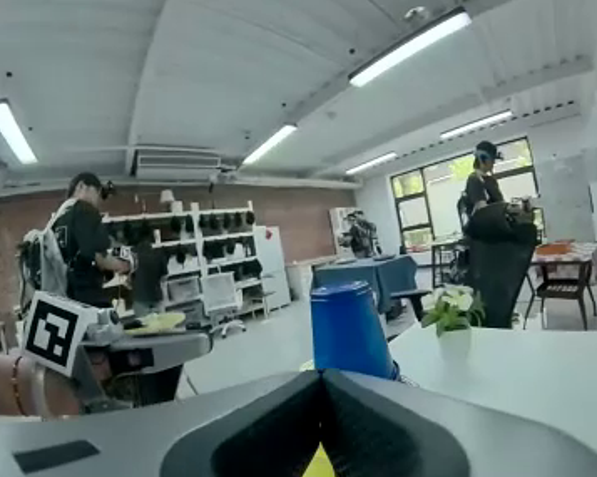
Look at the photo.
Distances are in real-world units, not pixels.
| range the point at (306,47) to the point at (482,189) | 2.10 m |
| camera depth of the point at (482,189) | 1.87 m |
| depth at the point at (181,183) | 4.25 m |
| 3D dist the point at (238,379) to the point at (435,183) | 4.91 m |
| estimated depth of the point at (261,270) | 4.41 m |
